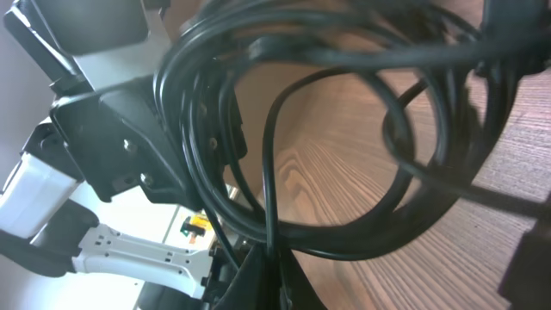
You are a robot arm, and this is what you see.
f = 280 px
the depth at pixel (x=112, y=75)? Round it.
I'd say 6 inches.
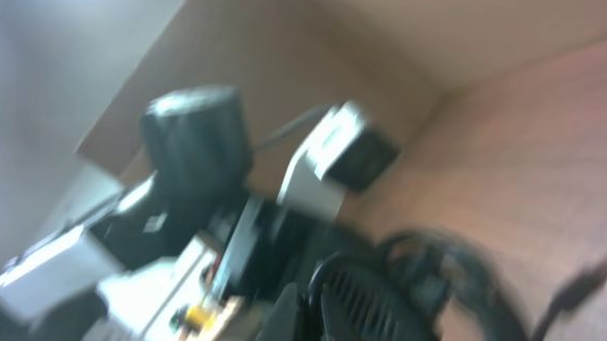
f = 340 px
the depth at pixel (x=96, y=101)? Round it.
I'd say 86 inches.
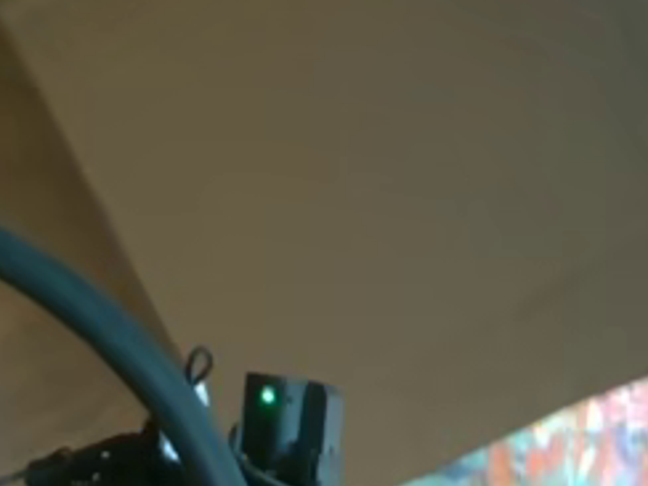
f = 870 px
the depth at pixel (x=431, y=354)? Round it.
I'd say 41 inches.
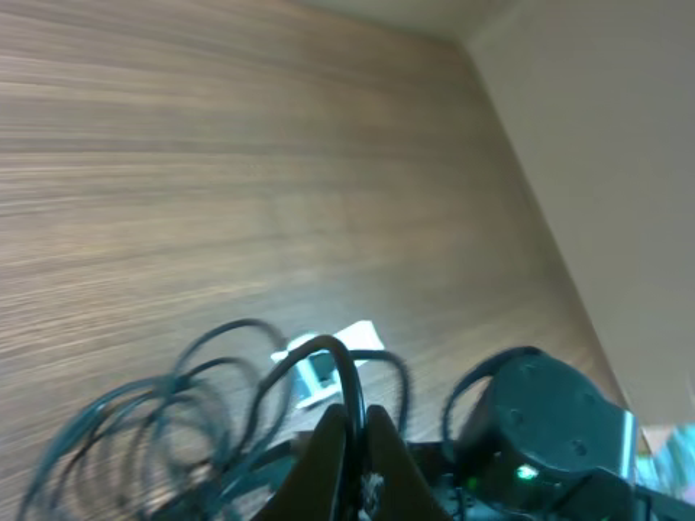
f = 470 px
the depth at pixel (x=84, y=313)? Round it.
I'd say 14 inches.
